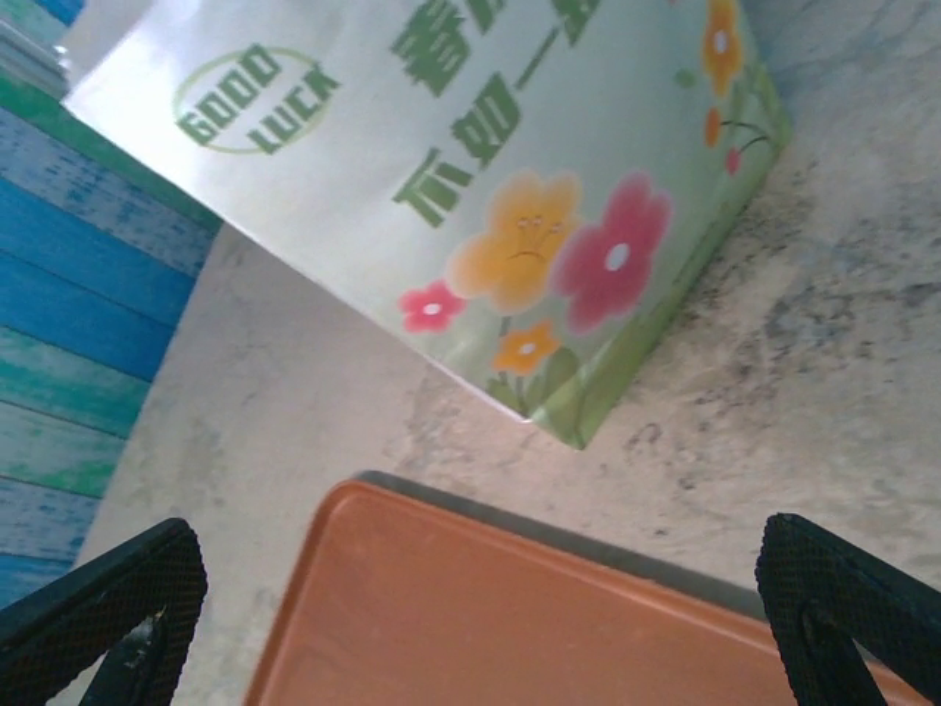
### To line the hand up with the bag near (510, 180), how far left or right, and how far up or down?
0.9 cm to the right, then 3.7 cm up

### What forward distance along the approach axis separates the fingertips from the bag?
11.3 cm

